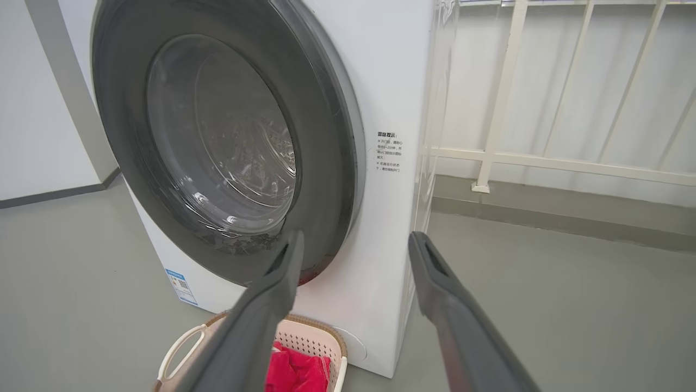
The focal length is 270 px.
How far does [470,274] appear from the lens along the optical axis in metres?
0.793

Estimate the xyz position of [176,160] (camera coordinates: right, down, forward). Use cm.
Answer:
(-30.8, -6.8, 48.8)

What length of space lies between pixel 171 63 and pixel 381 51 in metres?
0.322

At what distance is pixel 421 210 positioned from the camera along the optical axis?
0.421 meters

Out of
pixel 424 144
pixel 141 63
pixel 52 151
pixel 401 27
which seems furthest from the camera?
pixel 52 151

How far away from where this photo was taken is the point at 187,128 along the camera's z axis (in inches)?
19.05

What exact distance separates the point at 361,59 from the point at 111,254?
111.7 cm

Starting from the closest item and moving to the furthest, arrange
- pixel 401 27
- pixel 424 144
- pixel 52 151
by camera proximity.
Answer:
pixel 401 27 < pixel 424 144 < pixel 52 151

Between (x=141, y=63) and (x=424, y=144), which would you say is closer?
(x=424, y=144)

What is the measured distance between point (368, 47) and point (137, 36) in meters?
0.315

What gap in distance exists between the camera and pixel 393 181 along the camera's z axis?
321 millimetres

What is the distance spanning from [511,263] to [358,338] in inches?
24.39

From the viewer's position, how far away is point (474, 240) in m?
0.943

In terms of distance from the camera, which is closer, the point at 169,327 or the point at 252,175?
the point at 252,175

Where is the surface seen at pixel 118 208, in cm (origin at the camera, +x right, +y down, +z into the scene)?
(-106.0, 5.0, 123.2)

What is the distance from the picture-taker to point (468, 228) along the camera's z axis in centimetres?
101.4

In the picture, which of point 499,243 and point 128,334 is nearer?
point 128,334

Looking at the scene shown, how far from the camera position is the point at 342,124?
27.2 centimetres

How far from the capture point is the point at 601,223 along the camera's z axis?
0.918 meters

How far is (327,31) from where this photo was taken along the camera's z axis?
0.278 metres

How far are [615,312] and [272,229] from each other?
0.869 meters

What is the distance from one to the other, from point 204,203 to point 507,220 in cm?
106.6

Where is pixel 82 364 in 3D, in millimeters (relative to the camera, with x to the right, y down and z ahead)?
(-584, 374, 568)
